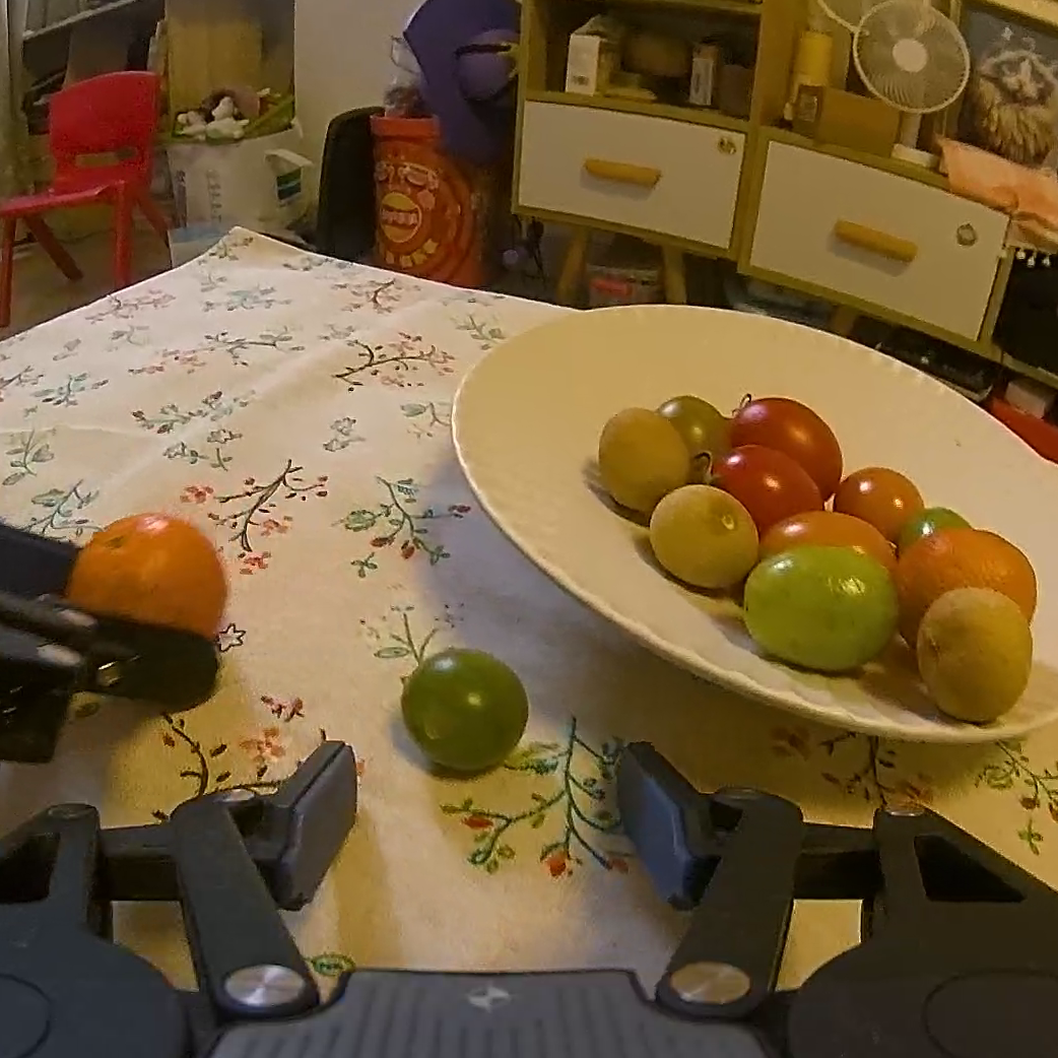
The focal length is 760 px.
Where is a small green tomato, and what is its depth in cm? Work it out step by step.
Location: (464, 709)
Edges: (438, 653), (495, 767)
Size in pixels = sqrt((495 - 438)^2 + (767 - 653)^2) = 127 px
Physical size: about 2.8 cm
Depth = focal length * physical size / size in pixels = 760 * 2.8 / 127 = 16.8 cm
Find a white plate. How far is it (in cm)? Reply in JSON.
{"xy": [523, 427], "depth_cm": 21.7}
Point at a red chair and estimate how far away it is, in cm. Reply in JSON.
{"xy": [96, 163], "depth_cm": 131.5}
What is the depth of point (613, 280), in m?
1.181
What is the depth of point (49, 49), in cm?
150.1
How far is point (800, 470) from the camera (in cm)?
19.8
